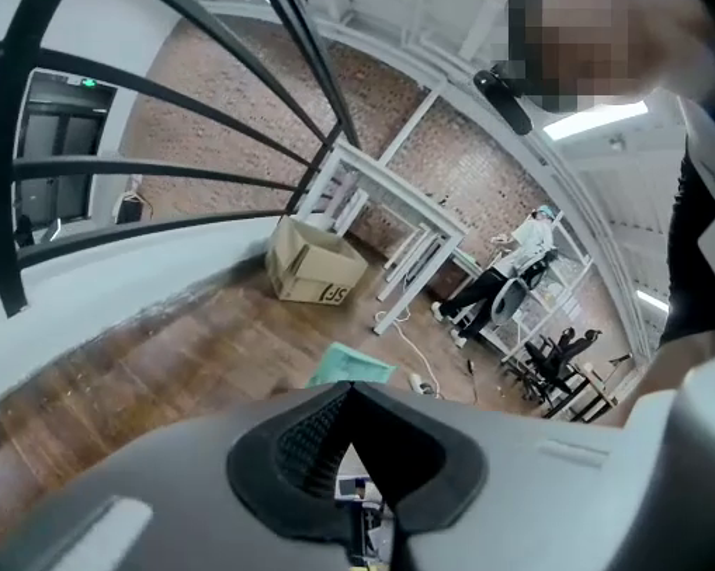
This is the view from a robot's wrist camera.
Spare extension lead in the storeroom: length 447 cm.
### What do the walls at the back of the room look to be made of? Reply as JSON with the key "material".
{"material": "brick"}

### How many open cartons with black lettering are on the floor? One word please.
One

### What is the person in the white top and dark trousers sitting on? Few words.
On an office chair

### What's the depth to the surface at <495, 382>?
about 182 cm

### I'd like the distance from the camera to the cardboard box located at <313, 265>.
about 92 cm

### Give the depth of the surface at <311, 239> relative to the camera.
about 115 cm

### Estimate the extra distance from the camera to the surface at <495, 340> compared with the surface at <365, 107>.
about 36 cm

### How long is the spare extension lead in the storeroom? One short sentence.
The spare extension lead is 447 cm long.

